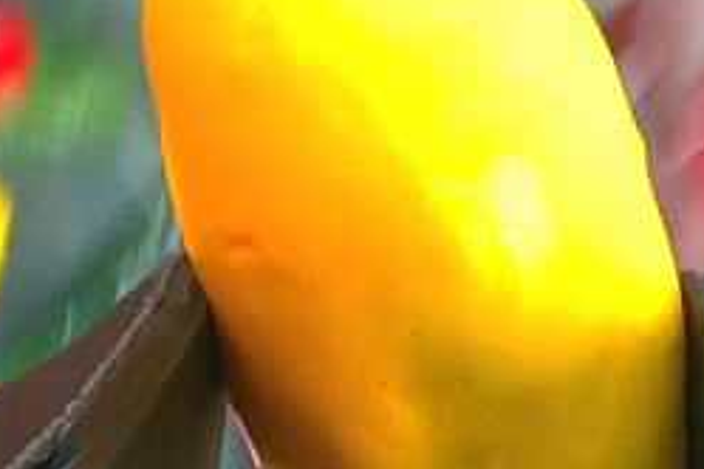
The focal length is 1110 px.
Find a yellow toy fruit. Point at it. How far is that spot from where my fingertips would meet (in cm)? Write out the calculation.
Where the fingertips would meet: pixel (455, 297), depth: about 14.9 cm
Yellow toy fruit: pixel (414, 238), depth: about 10.5 cm
Ahead = object depth - fingertip depth = 10.5 - 14.9 = -4.4 cm
Right of the fingertips: about -0.3 cm
Down from the fingertips: about -1.1 cm
Total distance = sqrt(ahead^2 + right^2 + down^2) = sqrt((-4.4)^2 + (-0.3)^2 + (-1.1)^2) = 4.5 cm
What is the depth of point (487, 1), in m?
0.110
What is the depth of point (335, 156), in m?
0.105
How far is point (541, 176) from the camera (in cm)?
10.8
